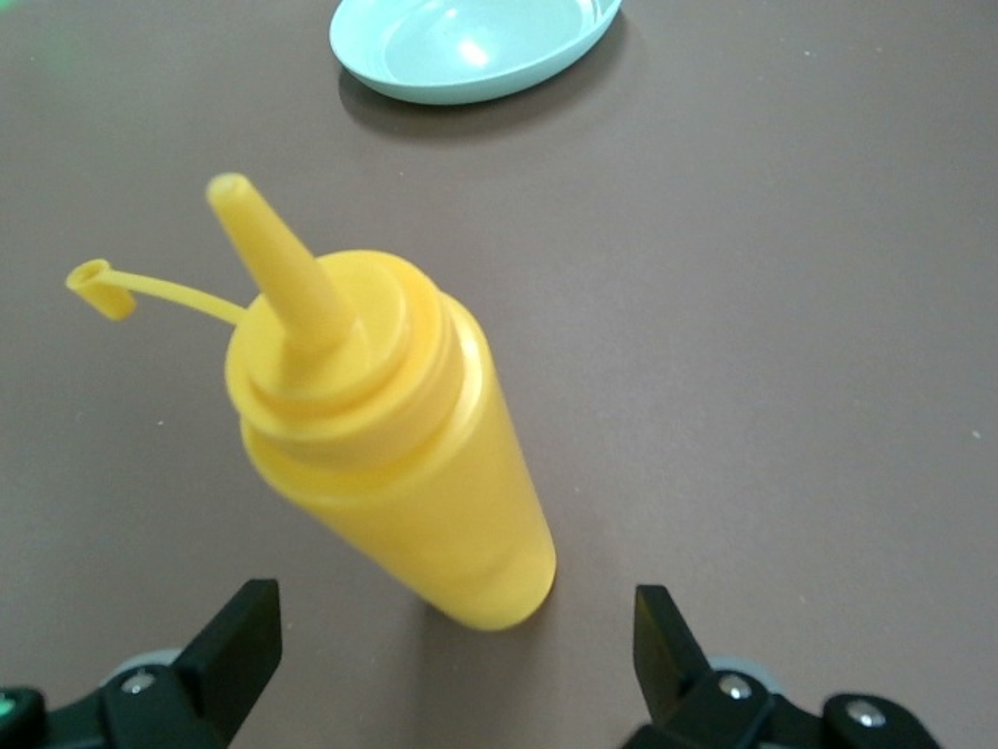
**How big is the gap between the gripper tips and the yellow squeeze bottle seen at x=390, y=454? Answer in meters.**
The gap is 0.085 meters.

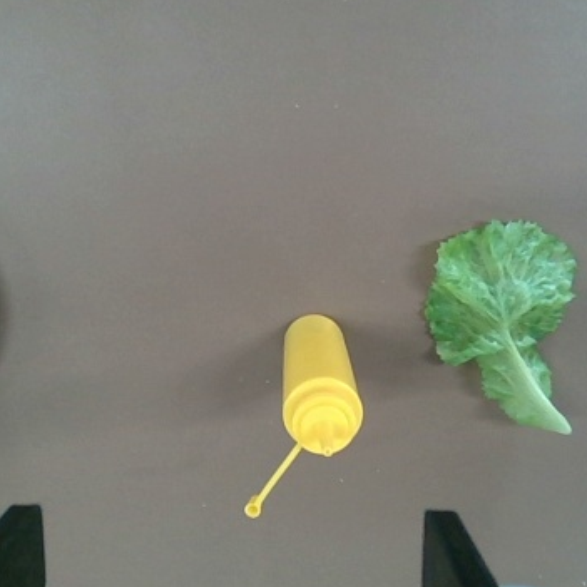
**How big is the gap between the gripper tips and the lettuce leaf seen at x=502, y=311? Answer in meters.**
The gap is 0.373 meters.

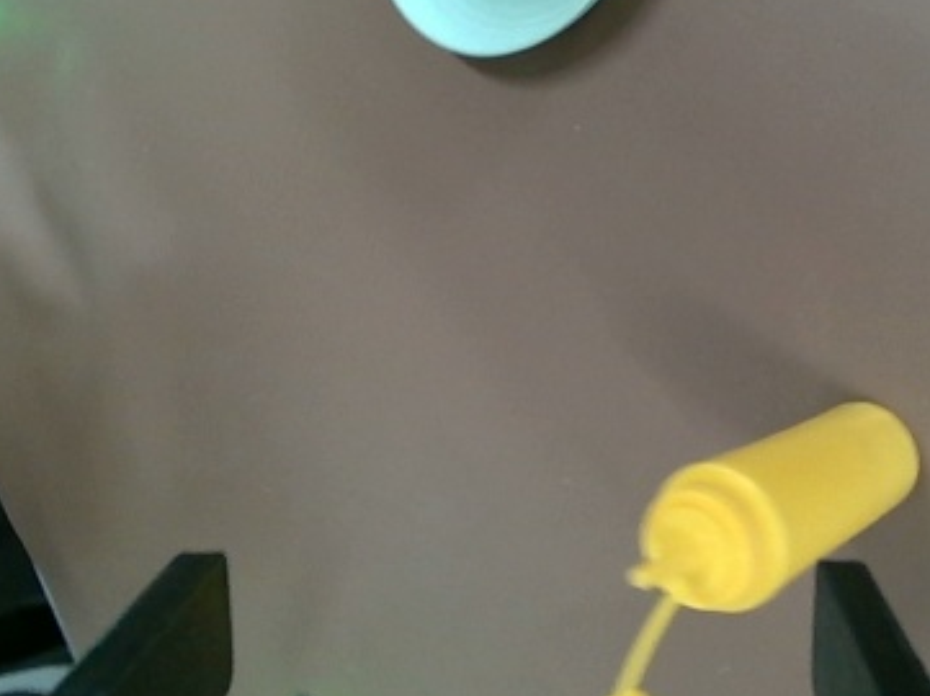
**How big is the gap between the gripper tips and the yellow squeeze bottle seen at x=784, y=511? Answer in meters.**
The gap is 0.173 meters.

